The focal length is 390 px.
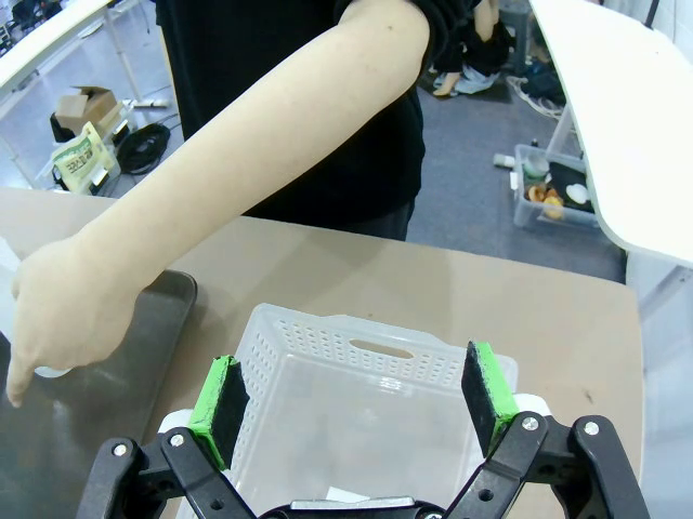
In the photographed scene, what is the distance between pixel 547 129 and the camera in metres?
1.90

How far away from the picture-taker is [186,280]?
387 mm

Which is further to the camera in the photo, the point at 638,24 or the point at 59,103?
the point at 59,103

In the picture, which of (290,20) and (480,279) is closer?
(290,20)

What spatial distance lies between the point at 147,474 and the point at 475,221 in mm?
1606

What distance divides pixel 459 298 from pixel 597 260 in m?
1.39

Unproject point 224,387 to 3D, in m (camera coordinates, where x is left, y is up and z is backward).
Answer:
(0.038, -0.037, -0.116)

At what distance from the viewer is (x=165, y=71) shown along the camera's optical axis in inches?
92.94

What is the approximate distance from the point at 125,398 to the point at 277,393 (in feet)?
0.53

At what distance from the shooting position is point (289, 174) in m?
0.26

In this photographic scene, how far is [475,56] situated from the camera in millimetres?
1914

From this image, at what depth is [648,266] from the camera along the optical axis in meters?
1.13

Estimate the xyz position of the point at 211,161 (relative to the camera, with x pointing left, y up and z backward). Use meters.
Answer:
(0.084, 0.067, -0.228)

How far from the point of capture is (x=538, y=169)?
4.823 feet

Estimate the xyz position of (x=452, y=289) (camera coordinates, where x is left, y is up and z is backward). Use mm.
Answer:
(-109, -20, -393)

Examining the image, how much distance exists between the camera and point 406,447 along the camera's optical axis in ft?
1.03

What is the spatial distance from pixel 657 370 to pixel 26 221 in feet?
5.15

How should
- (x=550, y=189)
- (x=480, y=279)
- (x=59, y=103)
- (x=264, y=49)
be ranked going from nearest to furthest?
(x=264, y=49) → (x=480, y=279) → (x=550, y=189) → (x=59, y=103)

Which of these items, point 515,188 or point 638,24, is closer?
point 638,24

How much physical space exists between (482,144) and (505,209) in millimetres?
438

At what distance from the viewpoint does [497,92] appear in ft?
6.87

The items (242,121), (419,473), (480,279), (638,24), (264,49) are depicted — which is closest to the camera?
(242,121)

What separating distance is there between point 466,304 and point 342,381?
14.5 centimetres
